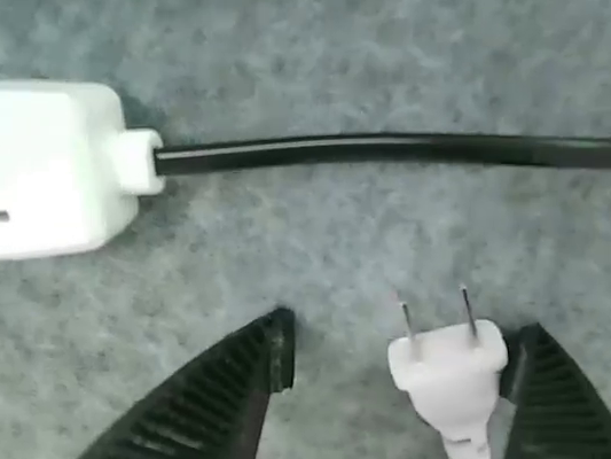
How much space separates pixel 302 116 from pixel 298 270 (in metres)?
0.04

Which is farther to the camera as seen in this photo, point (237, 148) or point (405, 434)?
point (405, 434)

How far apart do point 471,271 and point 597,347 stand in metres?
0.04

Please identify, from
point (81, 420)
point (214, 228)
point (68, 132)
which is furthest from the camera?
point (81, 420)

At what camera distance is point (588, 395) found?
0.09m

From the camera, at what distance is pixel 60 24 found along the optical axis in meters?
0.09

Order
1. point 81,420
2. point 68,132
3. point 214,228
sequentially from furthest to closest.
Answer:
point 81,420 > point 214,228 > point 68,132

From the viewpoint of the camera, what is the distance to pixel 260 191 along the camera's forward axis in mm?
108

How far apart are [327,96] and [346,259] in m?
0.04

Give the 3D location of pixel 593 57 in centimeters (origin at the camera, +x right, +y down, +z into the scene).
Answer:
(5.4, -3.2, 9.6)

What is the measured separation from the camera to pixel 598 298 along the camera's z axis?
121 millimetres

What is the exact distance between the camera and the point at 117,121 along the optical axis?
0.10 metres

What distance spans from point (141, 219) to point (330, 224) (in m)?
0.04

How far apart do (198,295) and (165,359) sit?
0.02 metres

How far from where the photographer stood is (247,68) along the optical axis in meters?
0.10

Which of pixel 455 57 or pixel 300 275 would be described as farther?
pixel 300 275

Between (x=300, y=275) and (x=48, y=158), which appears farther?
(x=300, y=275)

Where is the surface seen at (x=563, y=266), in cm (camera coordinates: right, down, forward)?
(5.8, 0.8, 11.7)

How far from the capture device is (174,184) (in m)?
0.11

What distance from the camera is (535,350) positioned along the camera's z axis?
4.19 inches

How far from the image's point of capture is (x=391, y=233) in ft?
0.37

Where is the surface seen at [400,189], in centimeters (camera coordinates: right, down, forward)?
(2.0, -0.8, 10.8)

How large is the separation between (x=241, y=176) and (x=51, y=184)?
0.113 ft
